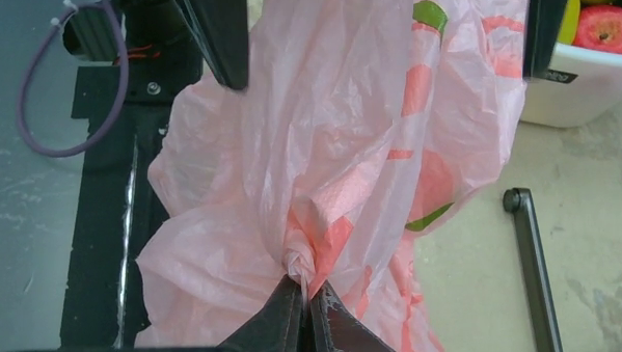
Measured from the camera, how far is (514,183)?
0.485 metres

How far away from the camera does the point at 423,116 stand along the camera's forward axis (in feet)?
0.526

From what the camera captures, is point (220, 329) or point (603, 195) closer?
point (220, 329)

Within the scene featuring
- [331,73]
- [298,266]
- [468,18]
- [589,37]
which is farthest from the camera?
[589,37]

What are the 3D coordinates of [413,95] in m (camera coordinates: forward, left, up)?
(0.156, -0.035, 0.027)

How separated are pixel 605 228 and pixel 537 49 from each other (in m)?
0.448

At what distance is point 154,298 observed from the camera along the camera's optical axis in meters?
0.174

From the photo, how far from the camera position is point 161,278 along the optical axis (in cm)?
16.9

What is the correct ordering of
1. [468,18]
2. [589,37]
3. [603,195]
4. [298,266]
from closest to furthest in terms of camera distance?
[298,266]
[468,18]
[589,37]
[603,195]

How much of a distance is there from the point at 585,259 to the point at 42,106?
22.73 inches

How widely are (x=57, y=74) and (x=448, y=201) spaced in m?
0.439

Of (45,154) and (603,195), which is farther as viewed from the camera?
(603,195)

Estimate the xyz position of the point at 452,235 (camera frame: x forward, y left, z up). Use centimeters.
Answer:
(45.1, -14.3, -6.0)

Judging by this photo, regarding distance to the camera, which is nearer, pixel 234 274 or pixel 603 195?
pixel 234 274

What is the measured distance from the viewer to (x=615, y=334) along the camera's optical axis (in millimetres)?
420

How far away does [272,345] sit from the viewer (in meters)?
0.082

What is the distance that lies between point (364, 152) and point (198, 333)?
0.089 metres

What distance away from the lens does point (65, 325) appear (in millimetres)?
372

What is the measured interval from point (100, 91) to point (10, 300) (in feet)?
0.727

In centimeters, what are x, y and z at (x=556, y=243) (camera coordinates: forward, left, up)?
(45.8, -25.3, -7.0)

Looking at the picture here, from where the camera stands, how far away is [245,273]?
15.4cm

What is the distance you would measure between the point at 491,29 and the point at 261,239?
0.509ft

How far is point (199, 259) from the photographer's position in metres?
0.161
